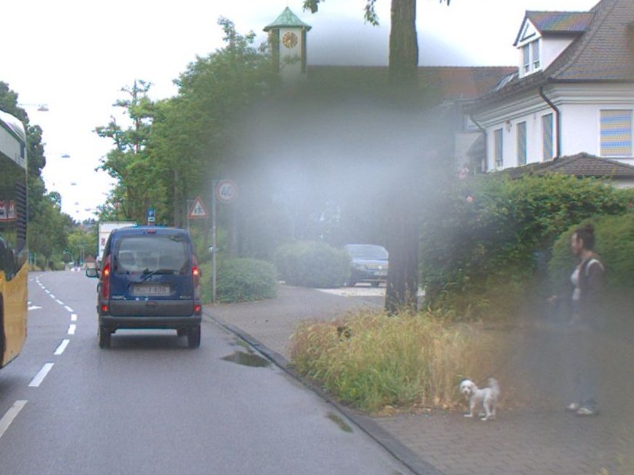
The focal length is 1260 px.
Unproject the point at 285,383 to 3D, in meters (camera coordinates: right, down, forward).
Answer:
(-0.36, 1.59, 14.39)

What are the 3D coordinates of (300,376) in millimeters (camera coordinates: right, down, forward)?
(-198, 1597, 15224)

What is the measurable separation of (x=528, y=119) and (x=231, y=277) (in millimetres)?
13632

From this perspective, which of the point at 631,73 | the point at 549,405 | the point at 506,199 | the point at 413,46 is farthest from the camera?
the point at 631,73

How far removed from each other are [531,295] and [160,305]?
898 cm

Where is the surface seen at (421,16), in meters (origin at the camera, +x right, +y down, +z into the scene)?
(1.21, -2.46, 14.85)

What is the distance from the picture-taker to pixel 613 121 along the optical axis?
40.1 metres

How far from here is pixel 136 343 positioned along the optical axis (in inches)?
801

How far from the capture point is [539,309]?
25074mm

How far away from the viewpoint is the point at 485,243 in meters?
25.3

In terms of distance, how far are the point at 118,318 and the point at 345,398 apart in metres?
7.27

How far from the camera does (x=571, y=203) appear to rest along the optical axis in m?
25.4

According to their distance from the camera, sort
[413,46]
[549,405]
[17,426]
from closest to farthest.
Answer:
[17,426]
[549,405]
[413,46]

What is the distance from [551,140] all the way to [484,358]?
98.8 feet

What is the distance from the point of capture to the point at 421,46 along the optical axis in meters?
14.9

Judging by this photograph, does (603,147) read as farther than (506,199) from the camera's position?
Yes

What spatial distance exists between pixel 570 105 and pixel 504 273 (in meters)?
15.7

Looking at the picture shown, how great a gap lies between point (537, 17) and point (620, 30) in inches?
118

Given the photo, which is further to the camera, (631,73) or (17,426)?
(631,73)

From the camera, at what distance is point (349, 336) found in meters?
13.9

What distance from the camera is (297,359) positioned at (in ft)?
52.6

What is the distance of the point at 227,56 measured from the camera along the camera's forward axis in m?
36.6
